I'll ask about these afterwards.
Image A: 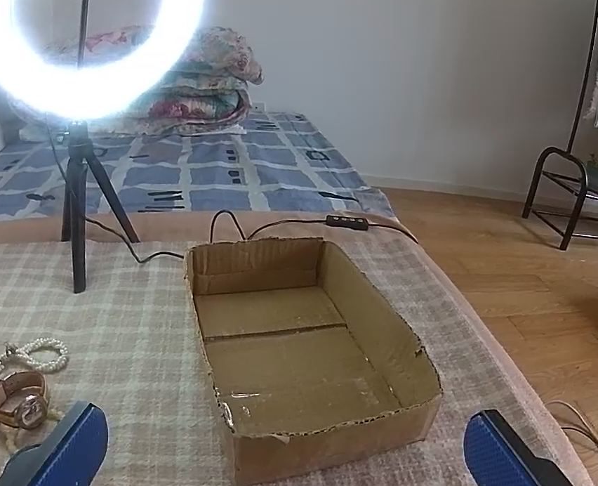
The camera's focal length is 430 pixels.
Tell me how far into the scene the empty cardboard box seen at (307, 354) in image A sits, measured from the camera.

about 40.9 centimeters

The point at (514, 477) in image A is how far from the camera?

about 7.6 centimeters

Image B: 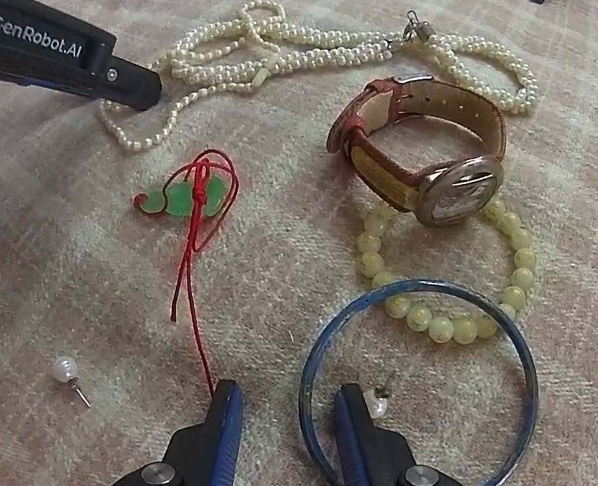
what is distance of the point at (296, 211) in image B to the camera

about 14.4 centimeters

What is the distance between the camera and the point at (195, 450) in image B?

about 8.0 centimeters

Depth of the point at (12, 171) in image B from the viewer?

about 16.4 centimeters

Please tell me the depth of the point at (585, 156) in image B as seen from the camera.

about 15.3 centimeters

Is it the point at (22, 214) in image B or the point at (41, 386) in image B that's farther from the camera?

the point at (22, 214) in image B

